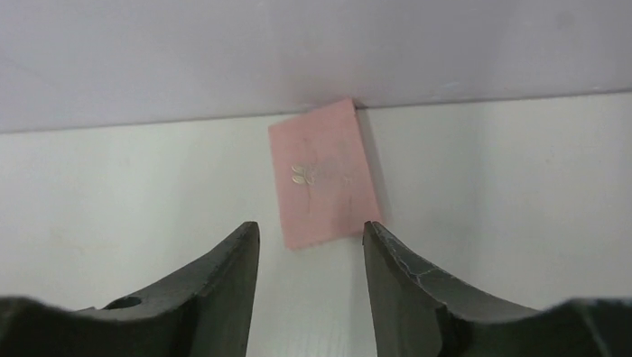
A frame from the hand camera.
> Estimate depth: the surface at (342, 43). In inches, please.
6.5in
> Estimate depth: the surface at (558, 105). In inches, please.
7.2in
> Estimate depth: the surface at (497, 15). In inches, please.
5.5in
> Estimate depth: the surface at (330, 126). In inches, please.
8.4in
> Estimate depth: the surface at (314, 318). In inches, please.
7.6in
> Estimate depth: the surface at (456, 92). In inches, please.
7.6in
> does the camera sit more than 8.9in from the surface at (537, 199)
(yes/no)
No
